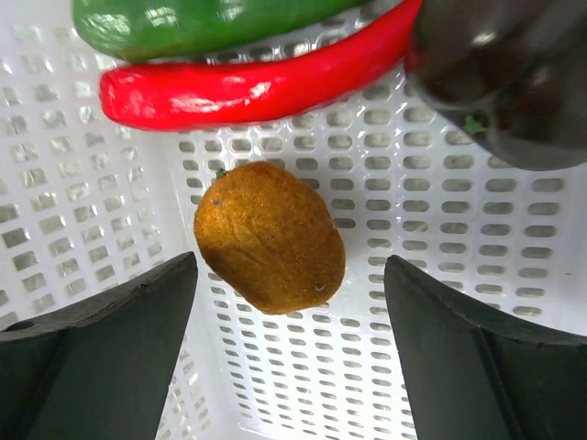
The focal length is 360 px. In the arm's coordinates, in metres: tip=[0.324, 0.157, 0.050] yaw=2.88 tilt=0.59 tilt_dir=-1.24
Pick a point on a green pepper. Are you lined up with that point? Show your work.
Green pepper: at (135, 31)
Going straight down, the gripper lands at: (287, 262)
Error right in the image ≈ -0.054 m
Error up in the image ≈ 0.087 m
Image right, in the arm's axes = (cos(yaw), sin(yaw)) = (cos(2.88), sin(2.88)) = (-0.966, 0.259)
Image up, in the arm's axes = (-sin(yaw), cos(yaw)) = (-0.259, -0.966)
Move = error right * image right + error up * image up = -0.054 * (-0.966, 0.259) + 0.087 * (-0.259, -0.966) = (0.030, -0.098) m
Target = tip + move = (0.324, 0.157) + (0.030, -0.098) = (0.354, 0.059) m
Length of the move = sqrt(0.030^2 + (-0.098)^2) = 0.102 m
Lined up (within 0.02 m)? 0.102 >= 0.02, so no
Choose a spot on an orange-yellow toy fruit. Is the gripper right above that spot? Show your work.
Orange-yellow toy fruit: at (266, 231)
Going straight down, the gripper lands at: (287, 262)
Error right in the image ≈ 0.001 m
Error up in the image ≈ 0.023 m
Image right, in the arm's axes = (cos(yaw), sin(yaw)) = (cos(2.88), sin(2.88)) = (-0.966, 0.259)
Image up, in the arm's axes = (-sin(yaw), cos(yaw)) = (-0.259, -0.966)
Move = error right * image right + error up * image up = 0.001 * (-0.966, 0.259) + 0.023 * (-0.259, -0.966) = (-0.007, -0.022) m
Target = tip + move = (0.324, 0.157) + (-0.007, -0.022) = (0.317, 0.135) m
Length of the move = sqrt((-0.007)^2 + (-0.022)^2) = 0.023 m
Lined up (within 0.02 m)? 0.023 >= 0.02, so no
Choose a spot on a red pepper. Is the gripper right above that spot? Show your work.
Red pepper: at (168, 96)
Going straight down, the gripper lands at: (287, 262)
Error right in the image ≈ -0.047 m
Error up in the image ≈ 0.065 m
Image right, in the arm's axes = (cos(yaw), sin(yaw)) = (cos(2.88), sin(2.88)) = (-0.966, 0.259)
Image up, in the arm's axes = (-sin(yaw), cos(yaw)) = (-0.259, -0.966)
Move = error right * image right + error up * image up = -0.047 * (-0.966, 0.259) + 0.065 * (-0.259, -0.966) = (0.029, -0.075) m
Target = tip + move = (0.324, 0.157) + (0.029, -0.075) = (0.353, 0.082) m
Length of the move = sqrt(0.029^2 + (-0.075)^2) = 0.080 m
Lined up (within 0.02 m)? 0.080 >= 0.02, so no
